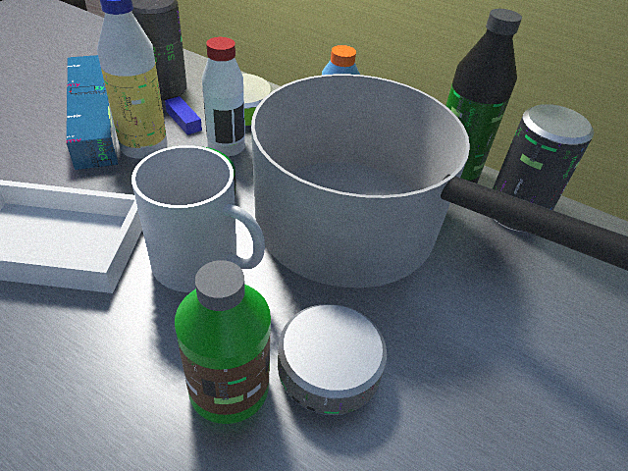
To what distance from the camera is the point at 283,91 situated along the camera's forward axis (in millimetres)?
518

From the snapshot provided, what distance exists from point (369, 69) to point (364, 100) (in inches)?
20.04

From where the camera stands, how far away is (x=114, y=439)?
37.0 centimetres

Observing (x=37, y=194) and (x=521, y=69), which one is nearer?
(x=37, y=194)

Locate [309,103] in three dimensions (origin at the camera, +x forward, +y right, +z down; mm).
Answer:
(552, -5, -142)

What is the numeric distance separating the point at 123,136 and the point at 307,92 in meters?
0.219

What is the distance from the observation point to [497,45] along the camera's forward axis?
49.5cm

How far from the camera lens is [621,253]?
351 mm

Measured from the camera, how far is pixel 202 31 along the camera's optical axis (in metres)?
1.213

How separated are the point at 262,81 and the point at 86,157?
24.4 centimetres

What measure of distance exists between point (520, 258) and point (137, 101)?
1.432 ft

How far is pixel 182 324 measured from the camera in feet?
1.078

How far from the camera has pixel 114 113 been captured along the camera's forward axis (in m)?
0.567

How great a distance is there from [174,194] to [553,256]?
389 millimetres

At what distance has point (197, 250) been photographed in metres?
0.432

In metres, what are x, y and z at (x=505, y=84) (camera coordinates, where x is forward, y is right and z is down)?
(0.510, 0.189, -0.149)

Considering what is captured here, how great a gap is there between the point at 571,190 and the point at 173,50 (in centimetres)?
73.6

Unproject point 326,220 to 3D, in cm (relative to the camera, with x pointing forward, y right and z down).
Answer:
(42.8, 1.0, -1.3)

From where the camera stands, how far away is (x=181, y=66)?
26.72 inches
